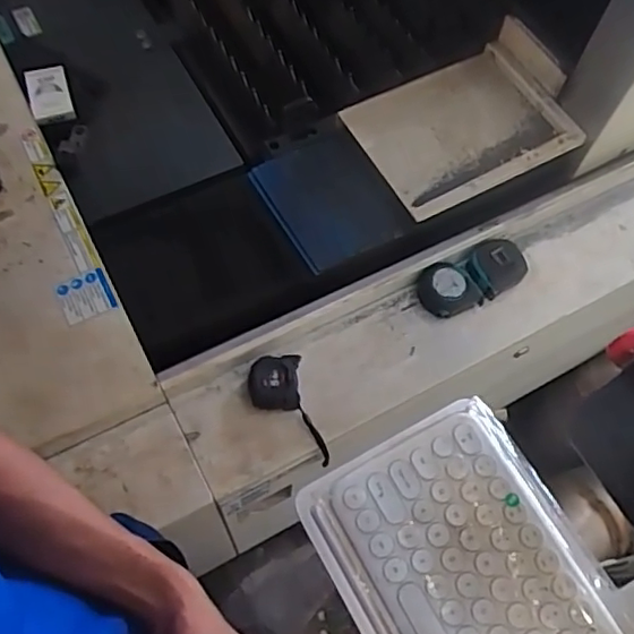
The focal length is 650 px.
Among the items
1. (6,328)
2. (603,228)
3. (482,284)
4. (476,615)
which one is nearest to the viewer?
(476,615)

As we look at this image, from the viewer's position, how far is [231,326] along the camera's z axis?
0.914 meters

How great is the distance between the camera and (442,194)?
937 mm

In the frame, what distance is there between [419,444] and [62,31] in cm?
97.3

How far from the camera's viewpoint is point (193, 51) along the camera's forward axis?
1127 millimetres

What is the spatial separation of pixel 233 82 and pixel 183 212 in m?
0.297

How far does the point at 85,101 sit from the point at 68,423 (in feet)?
1.789

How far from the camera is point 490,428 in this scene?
498mm

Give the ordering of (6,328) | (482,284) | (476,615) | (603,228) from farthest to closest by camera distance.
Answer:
(603,228)
(482,284)
(6,328)
(476,615)

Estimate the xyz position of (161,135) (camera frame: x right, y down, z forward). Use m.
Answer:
(-0.245, -0.286, 1.023)

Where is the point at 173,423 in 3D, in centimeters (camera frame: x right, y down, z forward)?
(-18.5, 13.8, 84.0)

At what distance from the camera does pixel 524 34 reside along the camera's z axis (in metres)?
1.031

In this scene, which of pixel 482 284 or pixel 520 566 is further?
pixel 482 284

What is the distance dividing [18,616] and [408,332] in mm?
620

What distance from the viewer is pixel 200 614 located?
509 mm

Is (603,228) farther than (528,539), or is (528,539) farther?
(603,228)

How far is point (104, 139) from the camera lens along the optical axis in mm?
982

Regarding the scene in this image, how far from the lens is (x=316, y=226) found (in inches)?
37.42

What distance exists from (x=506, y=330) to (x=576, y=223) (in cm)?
24.4

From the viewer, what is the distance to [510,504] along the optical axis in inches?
18.51

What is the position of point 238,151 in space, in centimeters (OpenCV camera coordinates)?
(-12.7, -26.8, 104.7)

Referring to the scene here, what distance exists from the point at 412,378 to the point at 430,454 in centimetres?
42.1

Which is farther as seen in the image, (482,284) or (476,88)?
(476,88)
